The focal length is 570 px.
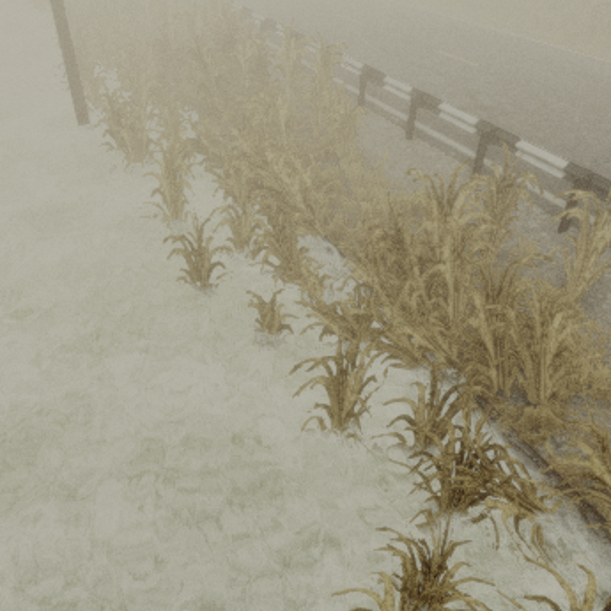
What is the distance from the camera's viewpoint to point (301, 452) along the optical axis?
659cm

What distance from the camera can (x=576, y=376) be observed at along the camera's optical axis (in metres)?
5.99

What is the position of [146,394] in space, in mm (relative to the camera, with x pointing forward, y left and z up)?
(7136, 2072, -1123)

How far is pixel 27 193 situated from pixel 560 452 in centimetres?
1047

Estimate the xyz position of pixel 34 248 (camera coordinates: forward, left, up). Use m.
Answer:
(9.66, 4.90, 1.03)

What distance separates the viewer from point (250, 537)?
226 inches

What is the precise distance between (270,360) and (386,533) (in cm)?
268

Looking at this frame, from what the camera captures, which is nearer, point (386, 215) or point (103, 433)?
point (103, 433)

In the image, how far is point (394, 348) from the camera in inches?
258

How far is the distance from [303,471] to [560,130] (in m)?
9.03

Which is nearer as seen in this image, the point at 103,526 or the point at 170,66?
the point at 103,526

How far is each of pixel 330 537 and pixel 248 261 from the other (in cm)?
459

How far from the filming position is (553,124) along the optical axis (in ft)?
39.1

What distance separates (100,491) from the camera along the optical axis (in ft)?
19.7

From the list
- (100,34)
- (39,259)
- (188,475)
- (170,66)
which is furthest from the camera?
(100,34)

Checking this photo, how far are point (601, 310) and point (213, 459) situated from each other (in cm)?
513

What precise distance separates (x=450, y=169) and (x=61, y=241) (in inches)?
288

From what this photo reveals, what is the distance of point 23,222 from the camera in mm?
10311

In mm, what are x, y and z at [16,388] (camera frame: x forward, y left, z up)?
(7078, 3793, -1081)

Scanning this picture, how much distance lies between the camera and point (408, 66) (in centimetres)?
1524

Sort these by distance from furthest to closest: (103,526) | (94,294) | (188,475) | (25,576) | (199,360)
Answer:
1. (94,294)
2. (199,360)
3. (188,475)
4. (103,526)
5. (25,576)

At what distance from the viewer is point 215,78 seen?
1199 cm

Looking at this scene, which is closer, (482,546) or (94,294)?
(482,546)
